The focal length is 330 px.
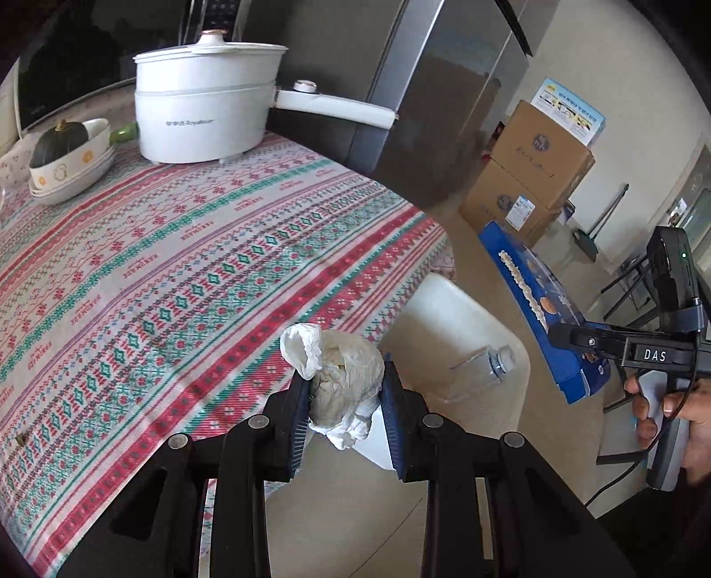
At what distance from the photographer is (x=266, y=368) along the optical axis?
187mm

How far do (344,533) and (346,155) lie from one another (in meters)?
0.75

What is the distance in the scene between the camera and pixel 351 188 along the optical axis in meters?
0.36

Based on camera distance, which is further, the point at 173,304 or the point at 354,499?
the point at 354,499

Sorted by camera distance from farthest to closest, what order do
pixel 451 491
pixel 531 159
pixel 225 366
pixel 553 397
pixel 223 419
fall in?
pixel 531 159 → pixel 553 397 → pixel 225 366 → pixel 223 419 → pixel 451 491

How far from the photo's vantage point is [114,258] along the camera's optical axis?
7.77 inches

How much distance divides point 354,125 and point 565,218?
2295mm

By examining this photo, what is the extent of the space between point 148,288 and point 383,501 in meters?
0.50

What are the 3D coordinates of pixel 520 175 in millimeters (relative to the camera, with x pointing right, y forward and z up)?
(651, 803, 470)

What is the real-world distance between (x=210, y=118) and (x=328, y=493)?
59.9cm

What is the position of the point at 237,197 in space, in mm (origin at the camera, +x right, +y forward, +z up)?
(-132, 294, 124)

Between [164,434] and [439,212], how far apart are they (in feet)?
3.68

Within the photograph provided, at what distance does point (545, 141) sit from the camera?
2.170 ft

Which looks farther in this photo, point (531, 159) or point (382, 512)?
point (531, 159)

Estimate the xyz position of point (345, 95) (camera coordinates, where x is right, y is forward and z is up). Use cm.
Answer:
(-0.3, 44.2, 41.7)

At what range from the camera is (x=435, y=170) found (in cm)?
75.6

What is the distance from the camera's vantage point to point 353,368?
3.78 inches

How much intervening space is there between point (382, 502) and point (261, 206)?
1.705 ft

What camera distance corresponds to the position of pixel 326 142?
544 millimetres

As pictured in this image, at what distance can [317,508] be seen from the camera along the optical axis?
36.9 cm

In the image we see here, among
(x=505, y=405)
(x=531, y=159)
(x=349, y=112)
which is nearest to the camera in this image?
(x=505, y=405)

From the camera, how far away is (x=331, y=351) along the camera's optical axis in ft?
0.32

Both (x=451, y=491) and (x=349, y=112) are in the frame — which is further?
(x=349, y=112)
